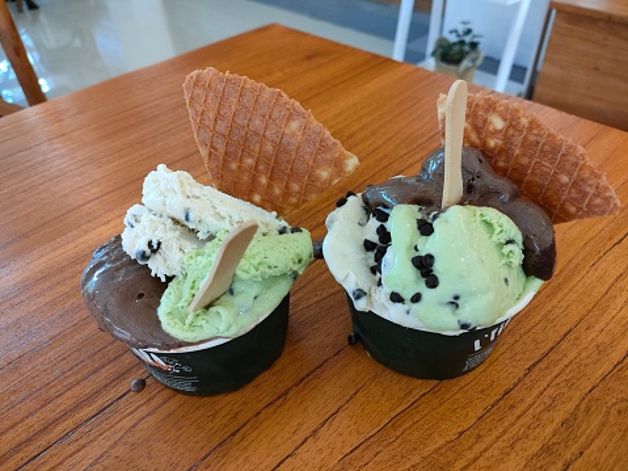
Give the true size of the triangular waffle wafer at [535, 159] along its longest axis.
a: 742 millimeters b: 196 millimeters c: 381 millimeters d: 101 millimeters
d
How long is the chocolate gelato scoop at [475, 196] in actual size?
a: 169 millimeters b: 22 millimeters c: 86 millimeters d: 44 millimeters
c
